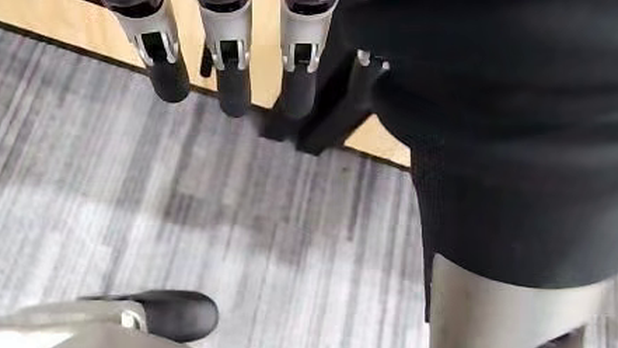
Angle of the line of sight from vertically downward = 30°
